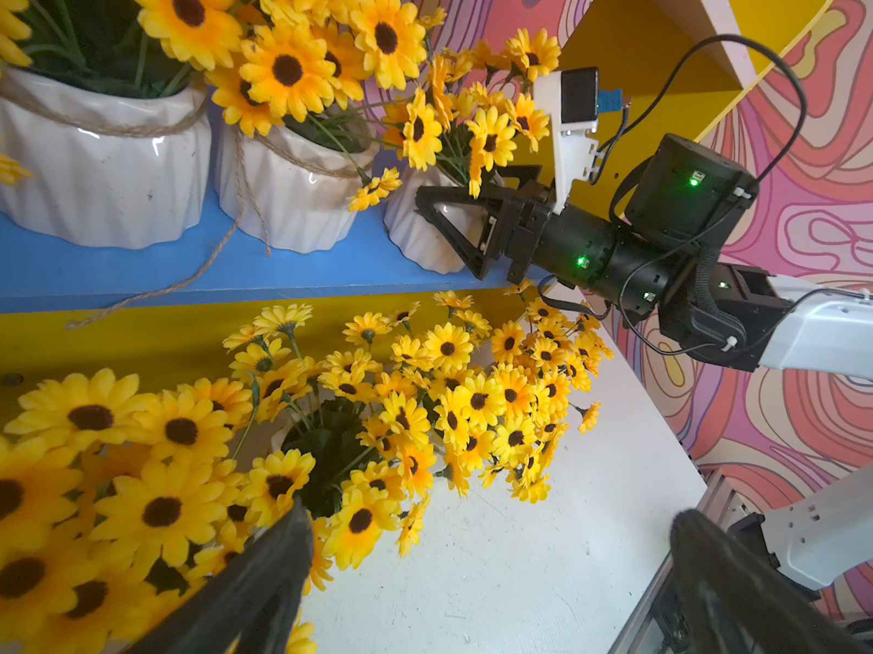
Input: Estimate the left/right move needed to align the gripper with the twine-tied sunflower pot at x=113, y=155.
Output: Left: 165 mm.
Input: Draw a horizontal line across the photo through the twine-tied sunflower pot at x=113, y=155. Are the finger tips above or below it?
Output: Below.
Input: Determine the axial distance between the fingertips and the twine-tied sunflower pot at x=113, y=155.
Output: Approx. 112 mm.
